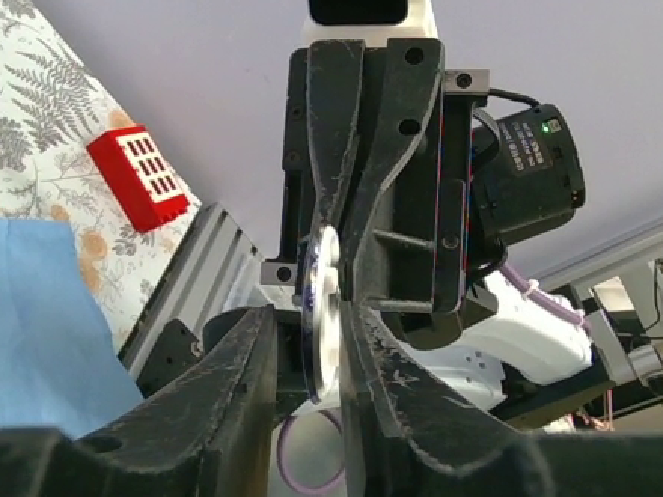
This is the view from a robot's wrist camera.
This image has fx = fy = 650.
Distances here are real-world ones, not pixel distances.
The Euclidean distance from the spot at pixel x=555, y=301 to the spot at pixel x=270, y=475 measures 31.6cm.
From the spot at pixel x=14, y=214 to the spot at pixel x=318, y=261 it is 42.3cm.
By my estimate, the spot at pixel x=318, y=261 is 16.3cm from the camera.
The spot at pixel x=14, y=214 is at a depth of 50.5cm.
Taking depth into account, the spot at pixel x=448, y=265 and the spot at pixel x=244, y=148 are 54.5cm apart.
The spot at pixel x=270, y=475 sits 62.8cm from the camera.
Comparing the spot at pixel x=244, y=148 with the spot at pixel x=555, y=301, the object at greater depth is the spot at pixel x=244, y=148.
